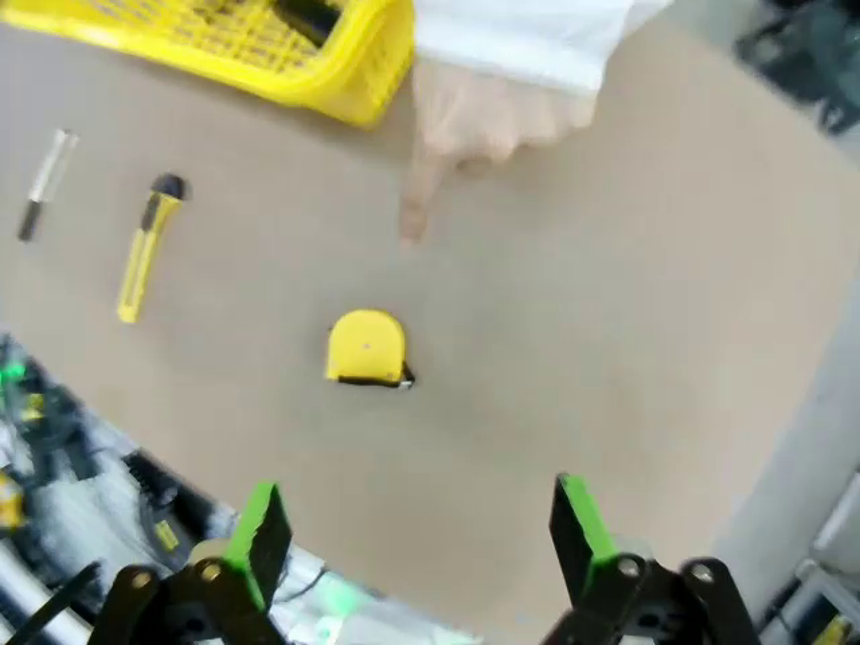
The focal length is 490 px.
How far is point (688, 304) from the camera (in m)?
0.366
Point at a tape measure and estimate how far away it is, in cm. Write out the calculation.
Pixel: (366, 348)
Endpoints: (329, 343), (406, 350)
Apparent size = √((406 - 329)² + (350 - 343)²) = 77 px
Real size ≈ 6.0 cm
Depth = focal length × real size / apparent size = 490 × 6.0 / 77 = 38.2 cm
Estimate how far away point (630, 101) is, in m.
0.350
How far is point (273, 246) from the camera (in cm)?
39.1
